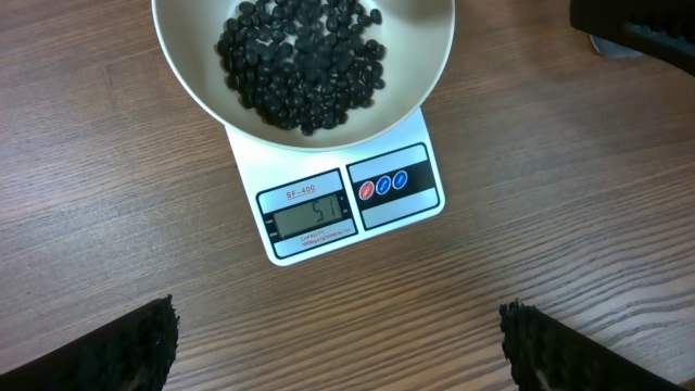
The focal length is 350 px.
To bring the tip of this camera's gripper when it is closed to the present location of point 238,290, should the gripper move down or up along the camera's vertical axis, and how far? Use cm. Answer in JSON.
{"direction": "down", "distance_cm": 4.3}

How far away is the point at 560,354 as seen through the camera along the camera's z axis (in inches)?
2.95

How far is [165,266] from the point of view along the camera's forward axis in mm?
281

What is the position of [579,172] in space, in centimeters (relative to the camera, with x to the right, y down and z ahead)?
(21.8, -2.3, 33.1)

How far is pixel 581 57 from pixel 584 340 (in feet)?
1.151

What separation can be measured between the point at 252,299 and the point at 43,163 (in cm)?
19.2

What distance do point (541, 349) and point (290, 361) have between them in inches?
10.00

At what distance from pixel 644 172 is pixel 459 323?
235mm

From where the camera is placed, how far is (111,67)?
0.905ft

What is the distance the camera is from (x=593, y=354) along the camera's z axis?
0.220ft

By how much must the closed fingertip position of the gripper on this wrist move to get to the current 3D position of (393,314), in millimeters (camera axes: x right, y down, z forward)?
(40, 69, 211)

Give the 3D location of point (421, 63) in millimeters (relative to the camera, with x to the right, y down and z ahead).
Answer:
(47, -86, 226)

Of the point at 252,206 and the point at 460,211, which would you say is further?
the point at 460,211

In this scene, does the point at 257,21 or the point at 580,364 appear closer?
the point at 580,364

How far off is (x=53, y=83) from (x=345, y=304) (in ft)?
0.954

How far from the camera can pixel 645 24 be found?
108 millimetres

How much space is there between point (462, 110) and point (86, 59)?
31.1 centimetres

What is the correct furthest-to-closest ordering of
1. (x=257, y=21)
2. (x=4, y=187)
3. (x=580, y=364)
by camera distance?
(x=4, y=187), (x=257, y=21), (x=580, y=364)

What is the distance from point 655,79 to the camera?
13.49 inches

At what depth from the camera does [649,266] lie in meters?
0.340

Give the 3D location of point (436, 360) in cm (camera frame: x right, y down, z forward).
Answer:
(7.7, 14.5, 31.2)

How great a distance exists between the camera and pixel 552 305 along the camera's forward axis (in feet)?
1.071

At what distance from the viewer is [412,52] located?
0.790 ft

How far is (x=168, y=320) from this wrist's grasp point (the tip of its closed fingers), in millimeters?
47

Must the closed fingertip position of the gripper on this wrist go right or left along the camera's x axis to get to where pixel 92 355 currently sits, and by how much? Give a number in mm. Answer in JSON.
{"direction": "left", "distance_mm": 47}

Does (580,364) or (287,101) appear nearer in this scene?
(580,364)

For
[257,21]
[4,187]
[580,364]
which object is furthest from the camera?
[4,187]
